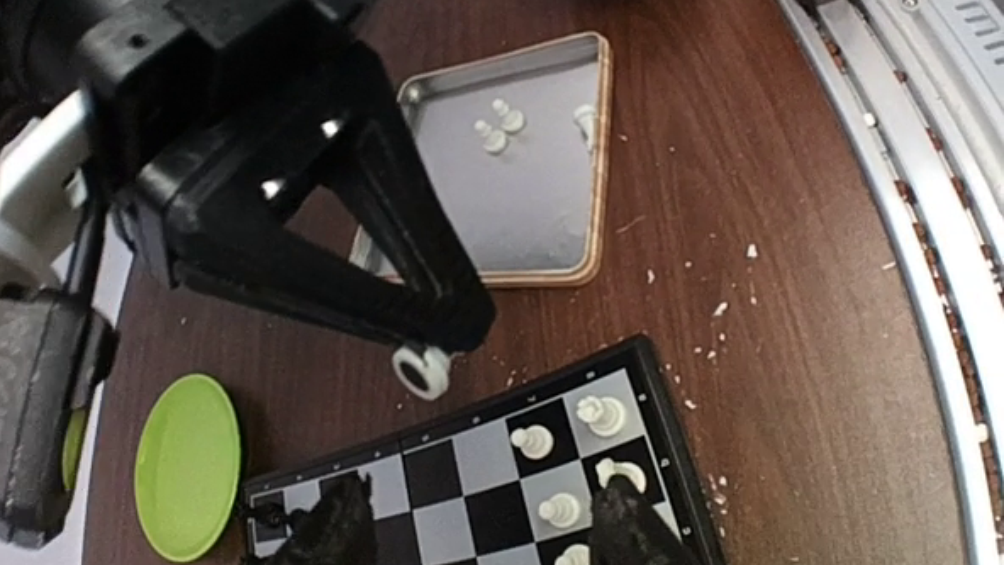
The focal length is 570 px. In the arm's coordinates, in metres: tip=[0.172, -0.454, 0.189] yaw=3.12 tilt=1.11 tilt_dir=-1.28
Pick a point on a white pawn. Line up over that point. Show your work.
White pawn: pixel (602, 411)
Spot straight below the gripper: (688, 517)
Error right in the picture ≈ -0.029 m
Error up in the picture ≈ 0.051 m
Picture right, in the arm's axes = (cos(yaw), sin(yaw)) = (cos(3.12), sin(3.12)) = (-1.000, 0.022)
Picture up, in the arm's axes = (-sin(yaw), cos(yaw)) = (-0.022, -1.000)
Move = error right × picture right + error up × picture up = -0.029 × (-1.000, 0.022) + 0.051 × (-0.022, -1.000) = (0.028, -0.052) m
New position = tip + move = (0.172, -0.454) + (0.028, -0.052) = (0.200, -0.506) m
Length of the move = √(0.028² + (-0.052)²) = 0.059 m
Lined up already (within 0.02 m)? 0.059 ≥ 0.02, so no
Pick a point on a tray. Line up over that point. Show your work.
Tray: pixel (523, 207)
Spot straight below the gripper: (688, 517)
Error right in the picture ≈ -0.071 m
Error up in the picture ≈ 0.183 m
Picture right, in the arm's axes = (cos(yaw), sin(yaw)) = (cos(3.12), sin(3.12)) = (-1.000, 0.022)
Picture up, in the arm's axes = (-sin(yaw), cos(yaw)) = (-0.022, -1.000)
Move = error right × picture right + error up × picture up = -0.071 × (-1.000, 0.022) + 0.183 × (-0.022, -1.000) = (0.067, -0.185) m
New position = tip + move = (0.172, -0.454) + (0.067, -0.185) = (0.239, -0.639) m
Length of the move = √(0.067² + (-0.185)²) = 0.197 m
Lined up already (within 0.02 m)? 0.197 ≥ 0.02, so no
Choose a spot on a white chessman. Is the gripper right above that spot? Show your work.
White chessman: pixel (535, 440)
Spot straight below the gripper: (688, 517)
Error right in the picture ≈ -0.063 m
Error up in the picture ≈ 0.043 m
Picture right, in the arm's axes = (cos(yaw), sin(yaw)) = (cos(3.12), sin(3.12)) = (-1.000, 0.022)
Picture up, in the arm's axes = (-sin(yaw), cos(yaw)) = (-0.022, -1.000)
Move = error right × picture right + error up × picture up = -0.063 × (-1.000, 0.022) + 0.043 × (-0.022, -1.000) = (0.062, -0.044) m
New position = tip + move = (0.172, -0.454) + (0.062, -0.044) = (0.234, -0.498) m
Length of the move = √(0.062² + (-0.044)²) = 0.076 m
Lined up (within 0.02 m)? 0.076 ≥ 0.02, so no
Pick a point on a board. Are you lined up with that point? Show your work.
Board: pixel (455, 496)
Spot straight below the gripper: (688, 517)
Error right in the picture ≈ -0.109 m
Error up in the picture ≈ 0.019 m
Picture right, in the arm's axes = (cos(yaw), sin(yaw)) = (cos(3.12), sin(3.12)) = (-1.000, 0.022)
Picture up, in the arm's axes = (-sin(yaw), cos(yaw)) = (-0.022, -1.000)
Move = error right × picture right + error up × picture up = -0.109 × (-1.000, 0.022) + 0.019 × (-0.022, -1.000) = (0.109, -0.021) m
New position = tip + move = (0.172, -0.454) + (0.109, -0.021) = (0.281, -0.475) m
Length of the move = √(0.109² + (-0.021)²) = 0.111 m
Lined up (within 0.02 m)? 0.111 ≥ 0.02, so no
